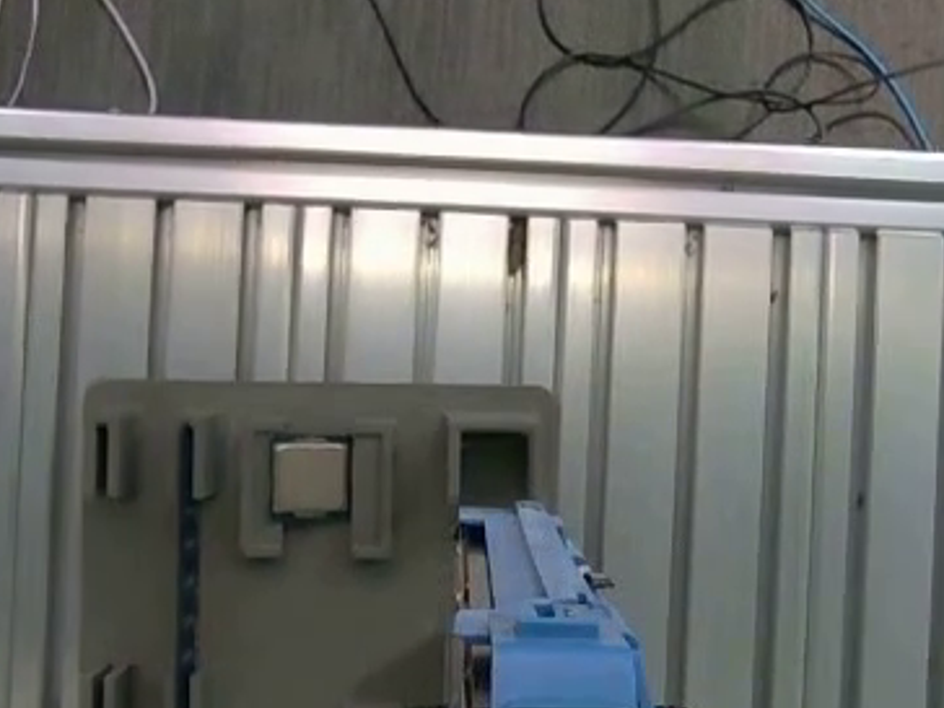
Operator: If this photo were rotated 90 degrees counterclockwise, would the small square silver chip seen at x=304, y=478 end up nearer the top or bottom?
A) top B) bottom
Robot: B
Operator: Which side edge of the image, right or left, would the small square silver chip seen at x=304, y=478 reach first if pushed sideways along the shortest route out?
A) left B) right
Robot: A
